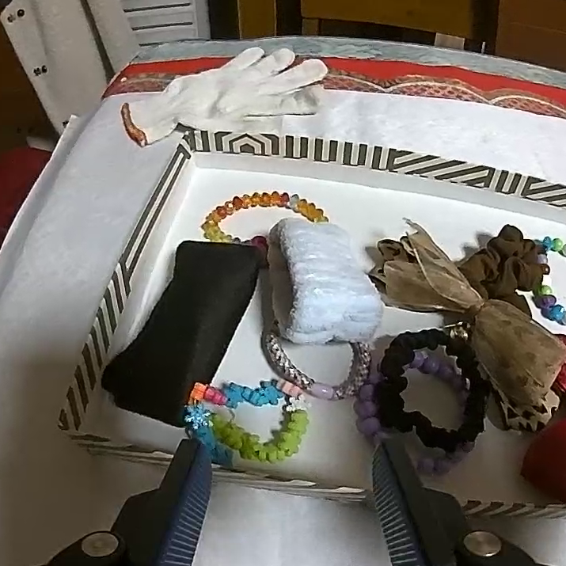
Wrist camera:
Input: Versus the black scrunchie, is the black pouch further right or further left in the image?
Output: left
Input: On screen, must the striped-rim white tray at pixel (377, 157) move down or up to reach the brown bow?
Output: down
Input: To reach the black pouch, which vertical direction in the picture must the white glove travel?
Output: down
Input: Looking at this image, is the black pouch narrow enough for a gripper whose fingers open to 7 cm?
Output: yes
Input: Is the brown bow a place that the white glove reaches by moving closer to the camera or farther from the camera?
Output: closer
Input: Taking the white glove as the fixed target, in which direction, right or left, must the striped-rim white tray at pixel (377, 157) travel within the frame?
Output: left
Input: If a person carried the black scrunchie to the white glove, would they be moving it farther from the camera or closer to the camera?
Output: farther
